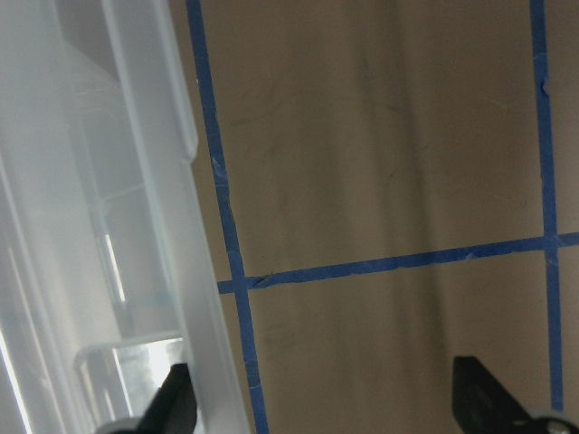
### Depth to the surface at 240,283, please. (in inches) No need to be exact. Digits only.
13

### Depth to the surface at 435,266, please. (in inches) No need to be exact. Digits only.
13

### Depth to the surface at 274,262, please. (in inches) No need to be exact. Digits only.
12

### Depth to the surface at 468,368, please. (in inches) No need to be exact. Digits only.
5

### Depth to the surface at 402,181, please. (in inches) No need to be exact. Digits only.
12

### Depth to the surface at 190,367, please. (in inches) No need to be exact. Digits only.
6

